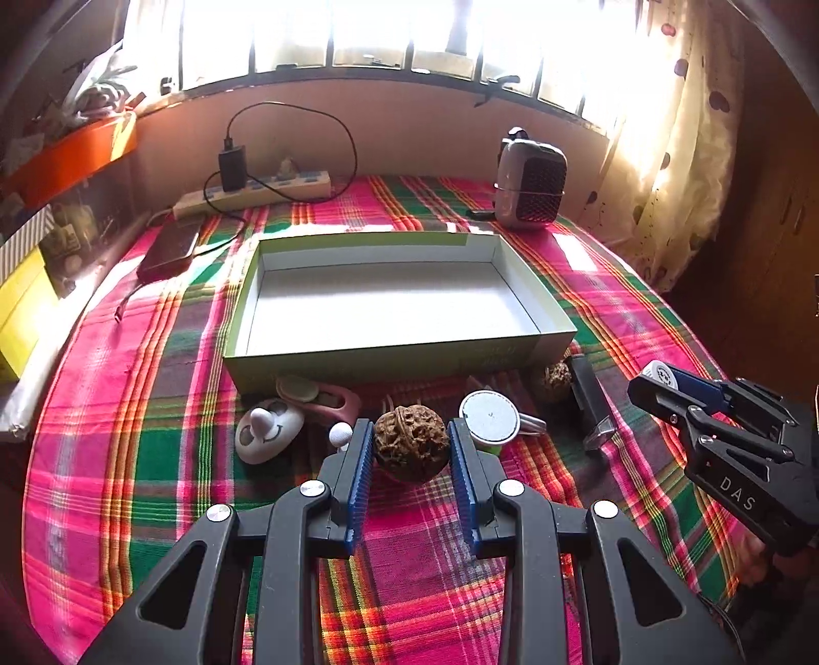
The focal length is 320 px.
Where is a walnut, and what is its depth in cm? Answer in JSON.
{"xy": [410, 435], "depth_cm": 10.7}
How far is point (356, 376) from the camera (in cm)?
19.3
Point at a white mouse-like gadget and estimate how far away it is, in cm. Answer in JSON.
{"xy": [265, 430], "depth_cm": 14.7}
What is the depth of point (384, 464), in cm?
11.0
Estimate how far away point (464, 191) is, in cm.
52.2
